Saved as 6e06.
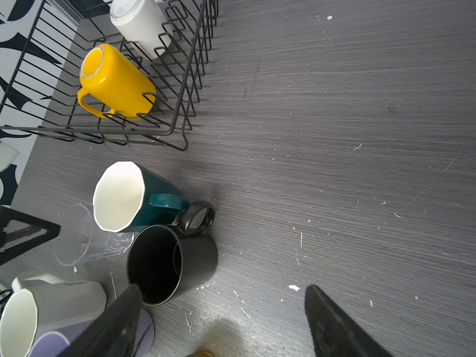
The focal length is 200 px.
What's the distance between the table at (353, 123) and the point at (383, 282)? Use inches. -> Approximately 7.3 inches
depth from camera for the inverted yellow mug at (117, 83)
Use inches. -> Approximately 11.9 inches
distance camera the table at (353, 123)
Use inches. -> Approximately 11.2 inches
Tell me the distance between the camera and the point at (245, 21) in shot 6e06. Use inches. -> Approximately 15.4 inches
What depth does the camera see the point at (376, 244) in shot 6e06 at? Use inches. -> Approximately 9.6 inches
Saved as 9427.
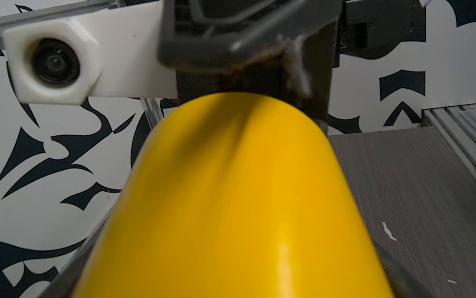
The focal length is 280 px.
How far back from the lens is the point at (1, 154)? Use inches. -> Approximately 19.6 inches
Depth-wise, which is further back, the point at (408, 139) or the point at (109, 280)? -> The point at (408, 139)
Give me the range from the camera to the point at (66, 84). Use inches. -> Approximately 4.8 inches
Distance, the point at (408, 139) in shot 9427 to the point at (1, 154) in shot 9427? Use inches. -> Approximately 32.2 inches
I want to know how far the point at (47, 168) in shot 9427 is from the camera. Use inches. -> Approximately 22.9 inches
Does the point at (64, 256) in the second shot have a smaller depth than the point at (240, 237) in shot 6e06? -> Nope
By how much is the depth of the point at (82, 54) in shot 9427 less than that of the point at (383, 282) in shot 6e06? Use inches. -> 4.6 inches
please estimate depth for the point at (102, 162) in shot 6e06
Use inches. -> Approximately 16.5 inches
